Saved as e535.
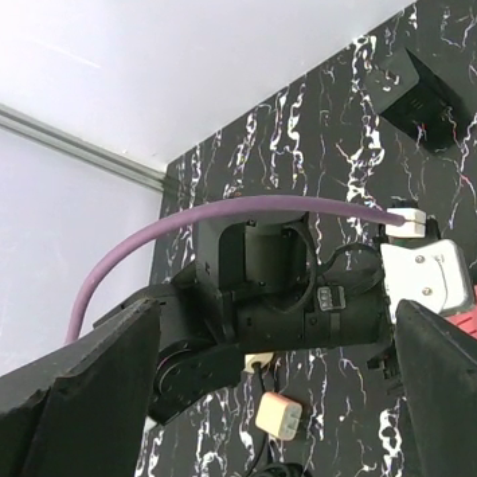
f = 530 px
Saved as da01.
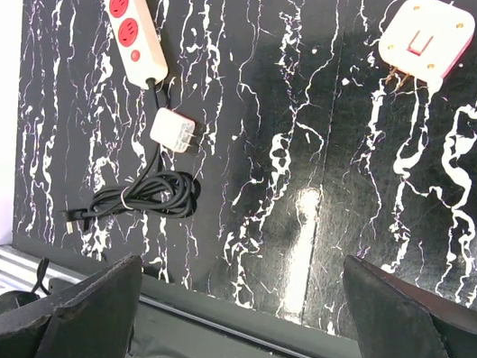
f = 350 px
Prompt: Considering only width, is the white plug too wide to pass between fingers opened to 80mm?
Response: No.

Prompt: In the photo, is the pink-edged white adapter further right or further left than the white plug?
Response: Right.

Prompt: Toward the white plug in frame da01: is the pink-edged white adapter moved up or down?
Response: Down.

